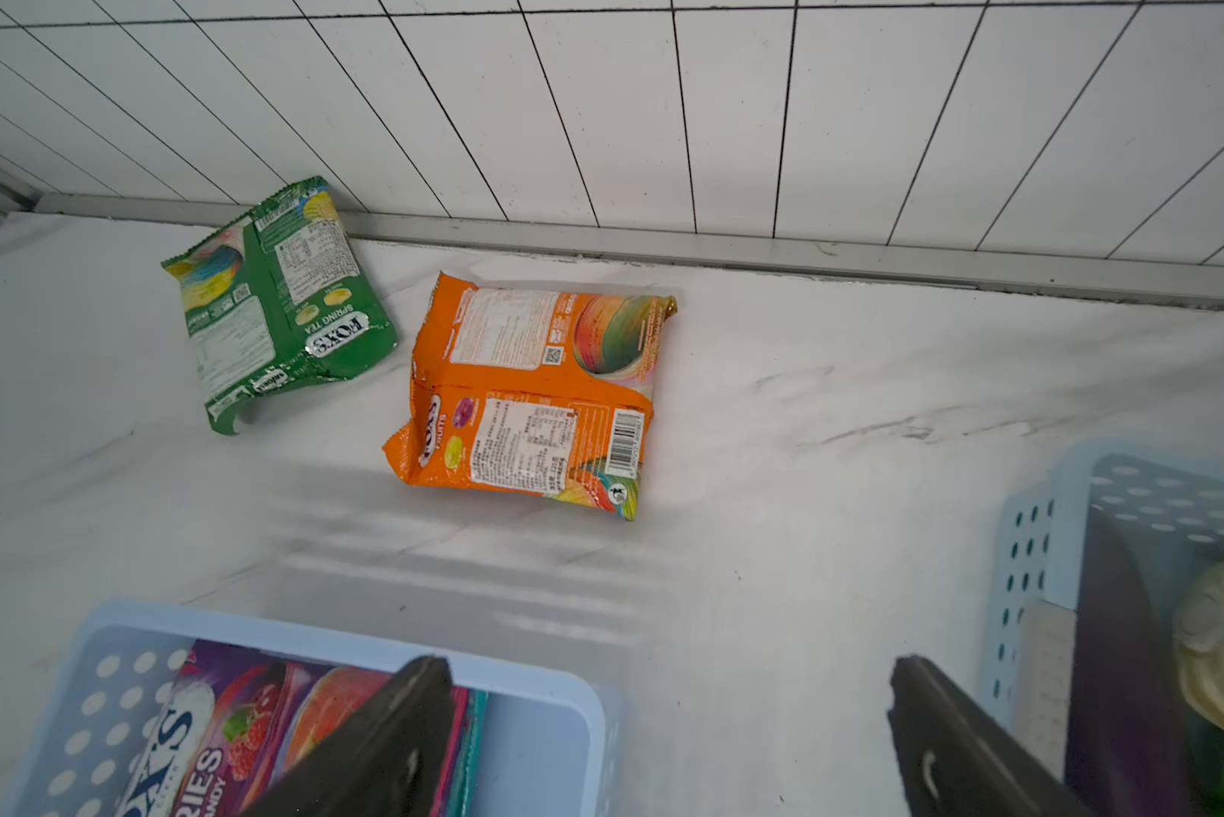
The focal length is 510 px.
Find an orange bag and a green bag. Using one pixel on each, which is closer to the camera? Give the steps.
Orange bag: pixel (532, 409), depth ≈ 29.8 cm
Green bag: pixel (286, 318), depth ≈ 35.8 cm
Comparison: 29.8 < 35.8
Closer to the camera: orange bag
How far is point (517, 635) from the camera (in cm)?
28.1
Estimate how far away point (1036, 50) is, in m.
0.222
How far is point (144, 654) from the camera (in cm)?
25.3
